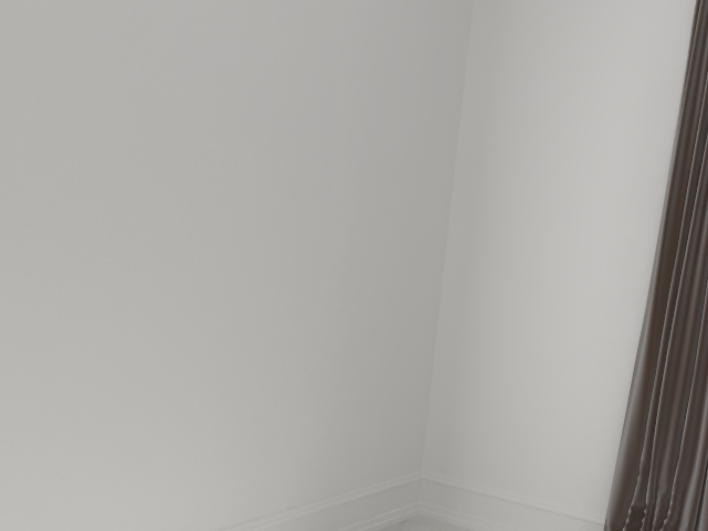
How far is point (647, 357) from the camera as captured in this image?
3.99 metres

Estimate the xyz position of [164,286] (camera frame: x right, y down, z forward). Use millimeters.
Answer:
(-603, 67, 3111)

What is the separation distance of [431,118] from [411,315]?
88 cm

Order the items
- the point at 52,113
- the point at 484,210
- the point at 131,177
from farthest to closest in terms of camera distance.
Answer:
the point at 484,210 → the point at 131,177 → the point at 52,113

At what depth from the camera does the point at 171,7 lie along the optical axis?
3028 mm

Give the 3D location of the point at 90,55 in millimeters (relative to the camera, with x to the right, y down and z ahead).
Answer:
(-739, -586, 2784)

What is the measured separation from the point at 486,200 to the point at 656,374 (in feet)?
3.71

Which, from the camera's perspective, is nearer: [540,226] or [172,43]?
[172,43]

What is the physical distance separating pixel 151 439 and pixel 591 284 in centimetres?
209

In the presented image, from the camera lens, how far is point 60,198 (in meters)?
2.74

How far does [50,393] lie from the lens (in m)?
2.77

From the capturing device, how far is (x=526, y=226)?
4.44 m

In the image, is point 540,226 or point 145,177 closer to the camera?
point 145,177

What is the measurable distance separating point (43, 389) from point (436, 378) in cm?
231

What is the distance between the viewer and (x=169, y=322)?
315 cm

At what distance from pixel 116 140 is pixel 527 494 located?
253 centimetres

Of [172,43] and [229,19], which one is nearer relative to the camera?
[172,43]

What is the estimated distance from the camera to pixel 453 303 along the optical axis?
4.62 meters

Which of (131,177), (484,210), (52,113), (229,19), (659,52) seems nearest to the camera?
(52,113)

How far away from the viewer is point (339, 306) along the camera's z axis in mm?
3955

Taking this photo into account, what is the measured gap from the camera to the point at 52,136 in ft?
8.86

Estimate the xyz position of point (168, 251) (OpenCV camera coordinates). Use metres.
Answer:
(-0.59, -0.04, 3.11)

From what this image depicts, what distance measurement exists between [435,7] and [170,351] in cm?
206
